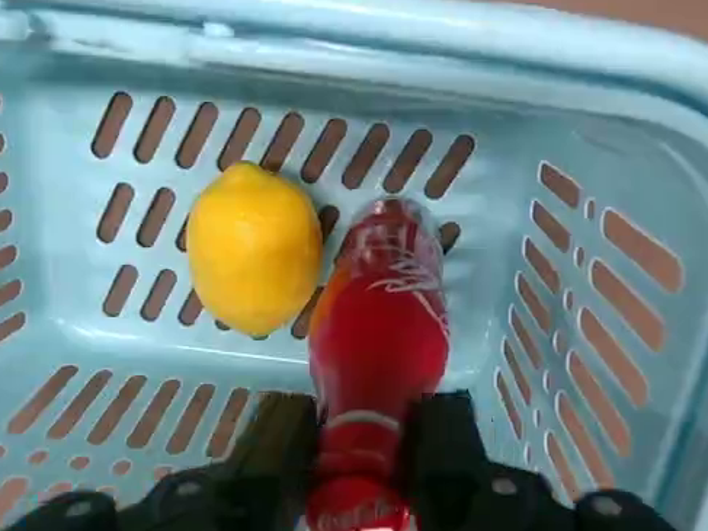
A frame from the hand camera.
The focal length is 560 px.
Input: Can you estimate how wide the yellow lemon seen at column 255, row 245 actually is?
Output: 6.5 cm
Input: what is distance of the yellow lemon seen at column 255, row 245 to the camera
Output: 24.7 cm
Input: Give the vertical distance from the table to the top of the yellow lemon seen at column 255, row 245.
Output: 6.2 cm
